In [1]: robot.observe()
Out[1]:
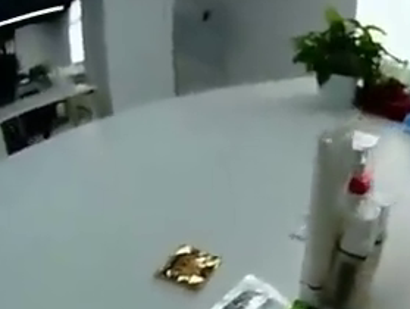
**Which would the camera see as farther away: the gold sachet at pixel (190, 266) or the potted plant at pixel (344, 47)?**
potted plant

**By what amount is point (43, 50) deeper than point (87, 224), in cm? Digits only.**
396.1

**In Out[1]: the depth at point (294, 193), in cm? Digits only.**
49.6

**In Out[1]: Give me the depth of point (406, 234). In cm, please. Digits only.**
36.8

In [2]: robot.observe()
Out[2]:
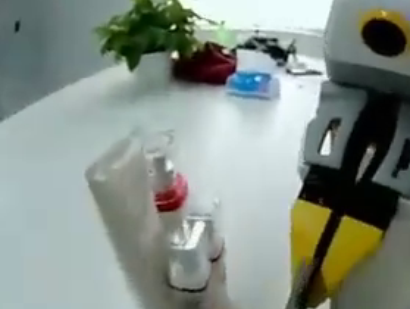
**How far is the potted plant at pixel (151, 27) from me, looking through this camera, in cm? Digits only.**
98.0

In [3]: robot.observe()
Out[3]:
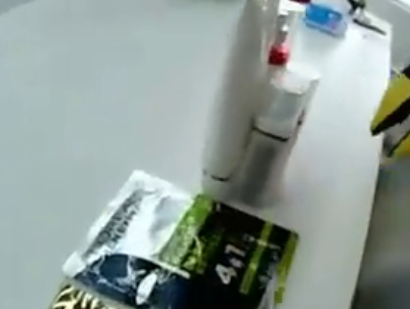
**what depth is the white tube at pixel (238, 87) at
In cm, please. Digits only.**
19.3

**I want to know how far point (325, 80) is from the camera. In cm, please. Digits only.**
52.3

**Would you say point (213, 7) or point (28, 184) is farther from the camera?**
point (213, 7)

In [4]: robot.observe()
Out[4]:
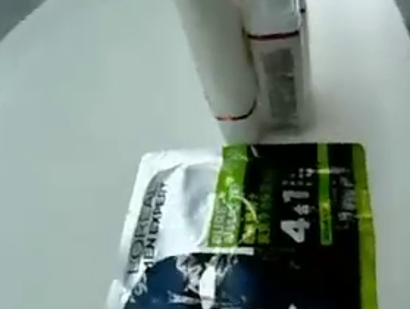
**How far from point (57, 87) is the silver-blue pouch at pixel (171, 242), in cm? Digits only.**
31.4

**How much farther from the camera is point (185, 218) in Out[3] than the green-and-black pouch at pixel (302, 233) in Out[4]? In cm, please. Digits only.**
8.7

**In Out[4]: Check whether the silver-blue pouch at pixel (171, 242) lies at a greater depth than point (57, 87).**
nope

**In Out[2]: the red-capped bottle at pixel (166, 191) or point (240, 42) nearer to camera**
red-capped bottle at pixel (166, 191)

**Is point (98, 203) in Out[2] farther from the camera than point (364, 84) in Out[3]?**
nope

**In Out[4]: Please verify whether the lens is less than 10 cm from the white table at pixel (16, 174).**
nope

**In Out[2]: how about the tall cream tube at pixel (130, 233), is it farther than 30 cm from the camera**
nope

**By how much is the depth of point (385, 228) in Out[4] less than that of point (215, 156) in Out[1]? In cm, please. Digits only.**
51.5

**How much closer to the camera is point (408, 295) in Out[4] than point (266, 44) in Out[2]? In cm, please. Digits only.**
130.9

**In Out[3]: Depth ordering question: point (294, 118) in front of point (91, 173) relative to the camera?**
yep

